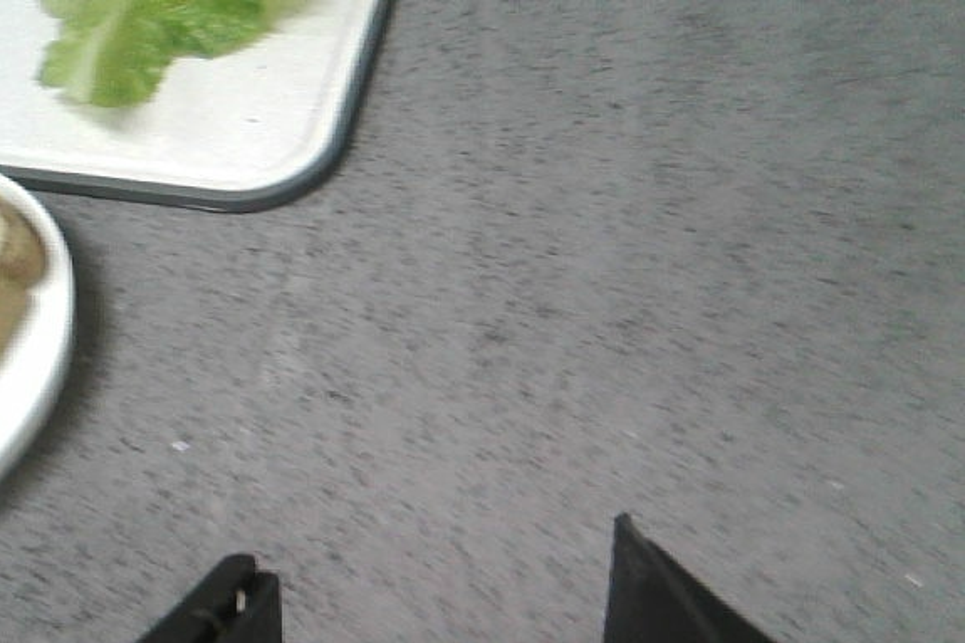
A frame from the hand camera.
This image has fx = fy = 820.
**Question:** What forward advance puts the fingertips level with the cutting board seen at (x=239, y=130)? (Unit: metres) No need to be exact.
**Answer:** roughly 0.28 metres

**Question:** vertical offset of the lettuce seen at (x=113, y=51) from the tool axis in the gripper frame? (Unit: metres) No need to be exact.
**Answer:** 0.08 metres up

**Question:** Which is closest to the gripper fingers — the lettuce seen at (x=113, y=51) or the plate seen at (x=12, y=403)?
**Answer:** the plate

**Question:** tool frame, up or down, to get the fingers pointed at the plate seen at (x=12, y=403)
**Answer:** down

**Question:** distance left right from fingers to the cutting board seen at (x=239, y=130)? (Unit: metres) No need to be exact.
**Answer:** 0.08 metres to the left

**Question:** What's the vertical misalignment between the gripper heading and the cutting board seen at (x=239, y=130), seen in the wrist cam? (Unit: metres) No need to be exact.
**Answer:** 0.05 metres up

